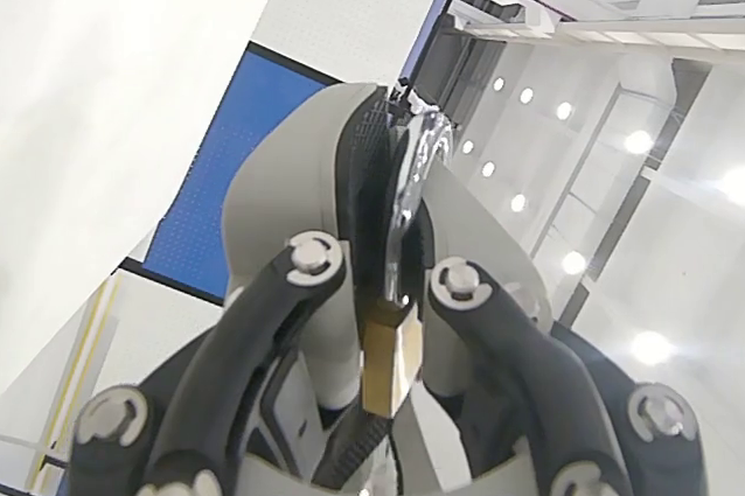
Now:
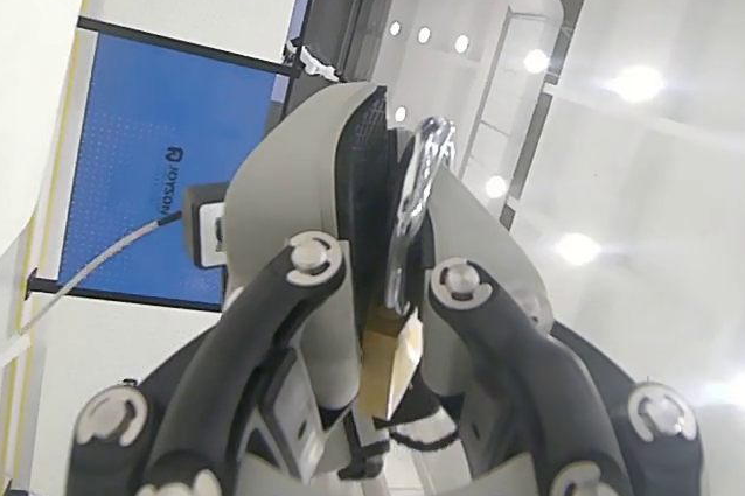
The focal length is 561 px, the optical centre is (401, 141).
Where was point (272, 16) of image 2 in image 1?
[389, 56]
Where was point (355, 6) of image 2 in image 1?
[463, 56]
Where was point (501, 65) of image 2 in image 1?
[601, 140]
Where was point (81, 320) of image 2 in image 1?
[150, 304]
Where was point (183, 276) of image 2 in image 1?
hidden
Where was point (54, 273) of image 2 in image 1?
[139, 256]
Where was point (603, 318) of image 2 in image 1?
hidden
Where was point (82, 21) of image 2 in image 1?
hidden
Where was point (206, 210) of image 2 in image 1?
hidden
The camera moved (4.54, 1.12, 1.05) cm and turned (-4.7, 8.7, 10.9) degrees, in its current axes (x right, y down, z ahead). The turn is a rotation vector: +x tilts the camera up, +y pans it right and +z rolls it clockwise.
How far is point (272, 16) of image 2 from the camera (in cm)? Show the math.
Match in image 1: (389, 56)
Lens distortion: small
Corrected for the turn = (389, 56) rotated by (4.7, -8.7, -10.9) degrees = (281, 19)
Shift in x = 281 - 272 = 9 px, too small to triangulate
Depth by eye ≈ 292.4 cm
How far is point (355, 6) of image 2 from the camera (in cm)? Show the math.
Match in image 1: (463, 56)
Lens distortion: small
Corrected for the turn = (463, 56) rotated by (4.7, -8.7, -10.9) degrees = (357, 6)
Shift in x = 357 - 355 = 2 px, too small to triangulate
Depth by eye ≈ 793.6 cm
